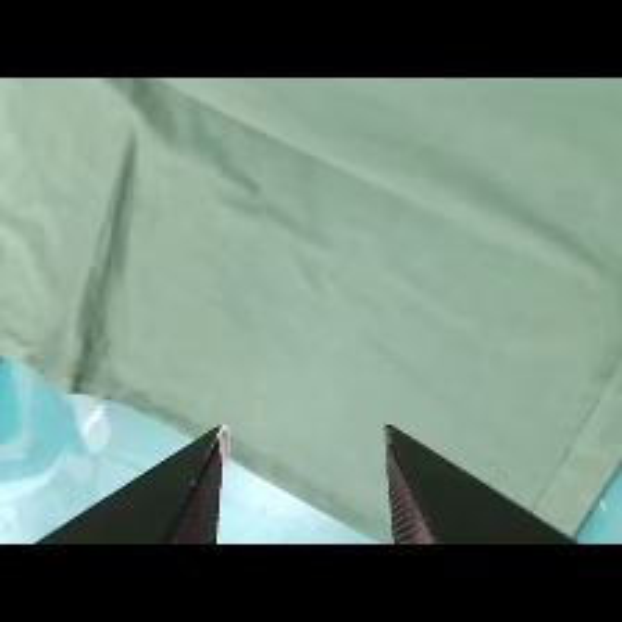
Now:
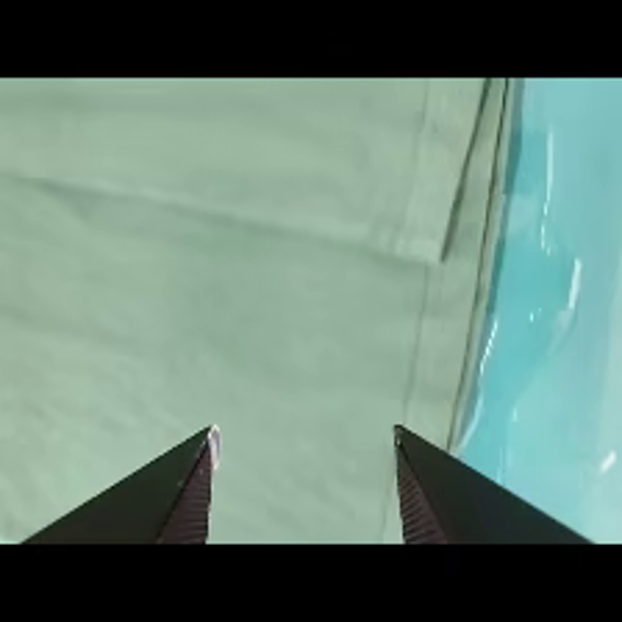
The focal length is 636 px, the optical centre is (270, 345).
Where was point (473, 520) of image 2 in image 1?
on the gripper
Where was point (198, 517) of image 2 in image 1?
on the gripper
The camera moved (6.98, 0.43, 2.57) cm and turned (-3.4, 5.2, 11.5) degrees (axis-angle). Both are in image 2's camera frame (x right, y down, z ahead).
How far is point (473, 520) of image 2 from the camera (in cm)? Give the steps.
Match in image 1: it moves with the camera, so can't triangulate
Estimated depth ≈ 11.2 cm
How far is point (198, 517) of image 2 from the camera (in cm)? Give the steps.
Match in image 1: it moves with the camera, so can't triangulate
Estimated depth ≈ 14.9 cm
